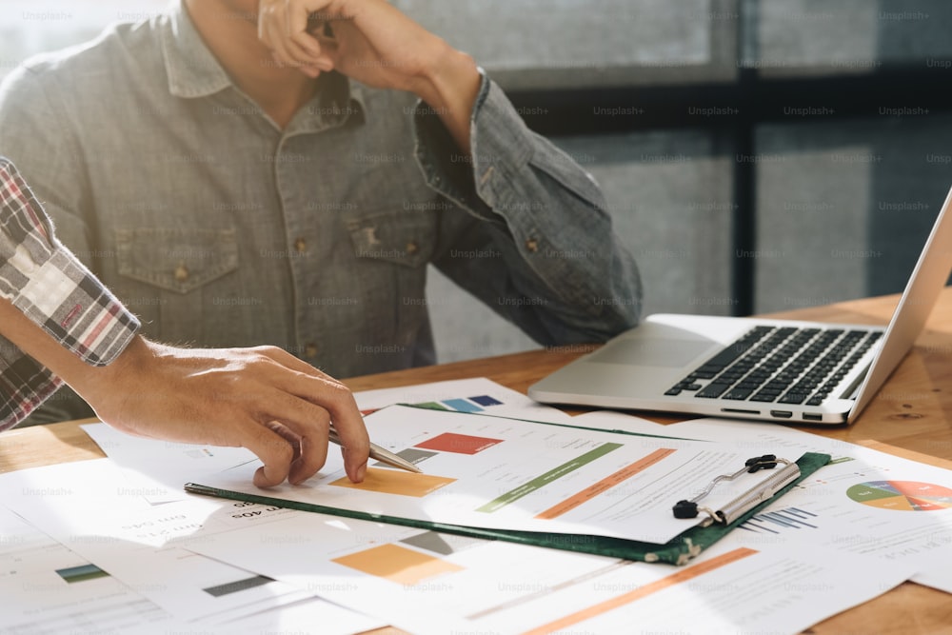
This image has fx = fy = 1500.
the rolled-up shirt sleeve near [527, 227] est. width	153 millimeters
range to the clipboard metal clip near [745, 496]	836 millimeters
